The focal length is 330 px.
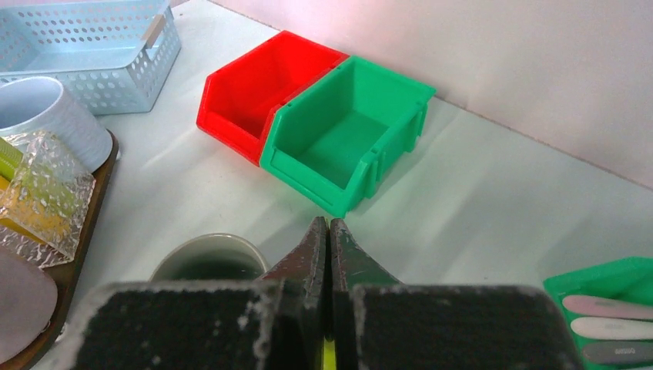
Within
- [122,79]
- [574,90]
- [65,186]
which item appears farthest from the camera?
[122,79]

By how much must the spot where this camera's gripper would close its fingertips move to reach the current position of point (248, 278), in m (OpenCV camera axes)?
(-0.072, 0.066, 0.149)

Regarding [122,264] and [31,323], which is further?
[122,264]

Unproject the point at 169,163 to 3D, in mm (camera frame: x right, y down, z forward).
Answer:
(-206, -29, 426)

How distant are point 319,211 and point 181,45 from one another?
18.19 inches

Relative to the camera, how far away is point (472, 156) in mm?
407

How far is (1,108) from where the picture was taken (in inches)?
14.12

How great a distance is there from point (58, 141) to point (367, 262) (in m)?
0.37

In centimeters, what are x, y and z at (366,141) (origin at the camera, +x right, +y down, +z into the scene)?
(4.7, -5.8, 42.5)

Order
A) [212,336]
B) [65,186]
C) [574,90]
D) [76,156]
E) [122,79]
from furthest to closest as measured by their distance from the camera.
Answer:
[122,79]
[574,90]
[76,156]
[65,186]
[212,336]

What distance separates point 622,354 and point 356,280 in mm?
258

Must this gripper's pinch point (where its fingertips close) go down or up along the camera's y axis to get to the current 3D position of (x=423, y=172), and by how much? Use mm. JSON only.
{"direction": "up", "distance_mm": 34}

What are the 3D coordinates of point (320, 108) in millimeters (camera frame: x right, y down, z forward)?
(-10, -95, 403)

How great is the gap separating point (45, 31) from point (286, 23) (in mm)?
427

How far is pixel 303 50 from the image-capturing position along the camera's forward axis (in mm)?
460

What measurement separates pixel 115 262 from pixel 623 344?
0.44 m

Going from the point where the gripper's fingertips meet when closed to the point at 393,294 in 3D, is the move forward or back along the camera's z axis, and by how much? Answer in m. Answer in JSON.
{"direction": "back", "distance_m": 0.115}

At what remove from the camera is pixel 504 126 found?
0.46 meters

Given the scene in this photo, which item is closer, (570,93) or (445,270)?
(445,270)

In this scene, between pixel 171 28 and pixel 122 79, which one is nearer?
pixel 122 79

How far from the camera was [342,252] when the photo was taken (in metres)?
0.10

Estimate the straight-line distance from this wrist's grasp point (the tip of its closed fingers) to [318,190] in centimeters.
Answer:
19.2

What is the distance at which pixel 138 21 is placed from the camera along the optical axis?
1.901ft

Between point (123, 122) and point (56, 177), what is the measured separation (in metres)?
0.20

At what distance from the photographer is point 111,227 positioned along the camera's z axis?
0.37 metres

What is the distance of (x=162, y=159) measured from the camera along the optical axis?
0.43 metres

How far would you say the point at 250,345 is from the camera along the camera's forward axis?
3.1 cm
